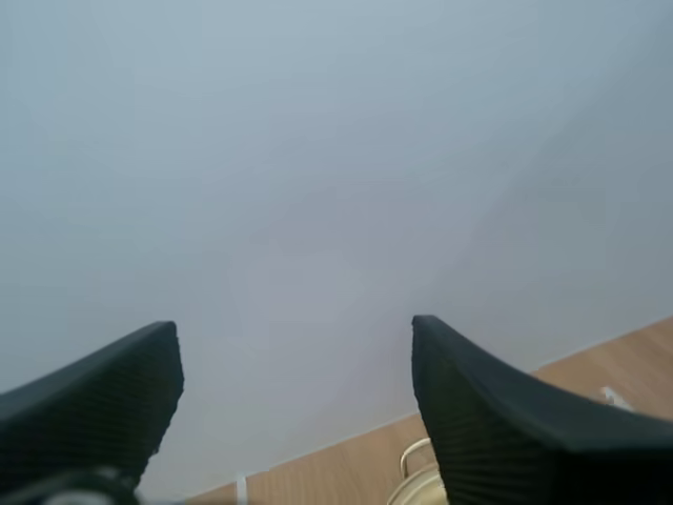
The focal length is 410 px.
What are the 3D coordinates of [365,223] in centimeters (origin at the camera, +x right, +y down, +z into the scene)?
(1.9, -2.5, 36.4)

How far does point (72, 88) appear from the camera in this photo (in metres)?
0.256

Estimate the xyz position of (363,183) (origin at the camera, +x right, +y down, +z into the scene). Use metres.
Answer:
(0.016, -0.057, 0.345)

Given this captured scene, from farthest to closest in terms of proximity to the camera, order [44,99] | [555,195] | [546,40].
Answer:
[555,195], [546,40], [44,99]

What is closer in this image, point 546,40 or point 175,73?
point 175,73

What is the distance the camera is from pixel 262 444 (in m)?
0.460

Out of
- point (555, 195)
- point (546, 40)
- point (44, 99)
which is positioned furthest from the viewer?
point (555, 195)

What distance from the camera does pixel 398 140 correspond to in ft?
1.100

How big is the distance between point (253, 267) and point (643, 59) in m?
0.388

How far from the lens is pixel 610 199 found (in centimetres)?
42.1

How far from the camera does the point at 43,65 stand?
0.246 m

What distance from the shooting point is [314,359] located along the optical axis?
0.422 m

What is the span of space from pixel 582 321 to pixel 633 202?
0.505 ft

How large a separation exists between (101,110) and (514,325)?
1.475 ft

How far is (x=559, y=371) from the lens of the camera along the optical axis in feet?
1.731

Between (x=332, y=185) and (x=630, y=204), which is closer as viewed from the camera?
(x=332, y=185)

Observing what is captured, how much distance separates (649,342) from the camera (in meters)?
0.533

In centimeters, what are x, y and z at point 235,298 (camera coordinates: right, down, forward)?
(-9.7, 4.2, 36.2)

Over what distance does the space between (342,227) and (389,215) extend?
0.145 feet

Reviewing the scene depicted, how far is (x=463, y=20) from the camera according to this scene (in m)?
0.303

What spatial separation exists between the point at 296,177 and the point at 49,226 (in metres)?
0.182

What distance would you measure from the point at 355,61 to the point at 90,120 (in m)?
0.186
